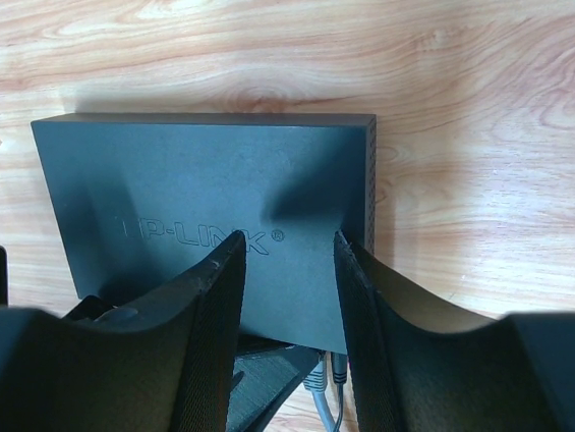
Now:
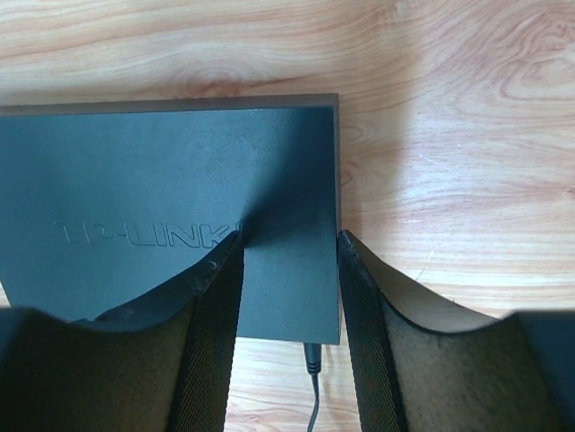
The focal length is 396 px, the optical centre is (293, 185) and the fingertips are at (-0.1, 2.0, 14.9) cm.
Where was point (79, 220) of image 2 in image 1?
[136, 217]
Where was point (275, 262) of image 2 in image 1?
[306, 270]
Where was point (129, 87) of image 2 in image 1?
[188, 100]
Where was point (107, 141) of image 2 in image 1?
[163, 148]
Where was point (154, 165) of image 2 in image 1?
[202, 172]
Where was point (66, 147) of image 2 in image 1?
[129, 151]
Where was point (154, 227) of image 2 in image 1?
[198, 228]
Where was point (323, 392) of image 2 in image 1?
[348, 404]
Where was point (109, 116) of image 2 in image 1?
[165, 126]
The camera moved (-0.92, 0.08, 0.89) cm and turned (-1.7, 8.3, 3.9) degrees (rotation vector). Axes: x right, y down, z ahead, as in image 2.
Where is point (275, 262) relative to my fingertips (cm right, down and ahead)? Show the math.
Match in image 1: (306, 270)
Lens distortion: small
With the camera's turn undone = (306, 270) rotated by (1.7, -8.3, -3.9) degrees = (254, 259)
Parallax in x = 254 − 275 = -21 px
Pixels from centre = 254 − 293 = -39 px
Depth = (focal length × move right − pixels from centre × move ahead) ÷ parallax = (396 × (-0.92) − (-39) × 0.89) ÷ (-21) = (-364.32 − (-34.71)) ÷ (-21) = -329.61 ÷ (-21) = 15.7 cm
Right of the camera = (x − centre x) × depth ÷ focal length = (275 − 293) × 15.7 ÷ 396 = -0.7 cm
Down from the camera = (y − centre y) × depth ÷ focal length = (262 − 185) × 15.7 ÷ 396 = 3.1 cm
Offset = (right, down, depth) − fingertips = (-0.7, 3.1, 15.7) − (-0.1, 2.0, 14.9) = (-0.6, 1.1, 0.8) cm
Would closing now pinch that exact spot? maybe
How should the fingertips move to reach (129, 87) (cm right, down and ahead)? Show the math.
Match in image 1: (188, 100)
Lens distortion: small, but the shift is too small to rely on once the turn is undone
Estimated depth ≈ 16.3 cm
Right of the camera = (x − centre x) × depth ÷ focal length = (129 − 293) × 16.3 ÷ 396 = -6.8 cm
Down from the camera = (y − centre y) × depth ÷ focal length = (87 − 185) × 16.3 ÷ 396 = -4.0 cm
Offset = (right, down, depth) − fingertips = (-6.8, -4.0, 16.3) − (-0.1, 2.0, 14.9) = (-6.7, -6.0, 1.4) cm
Would closing now pinch that exact spot? no
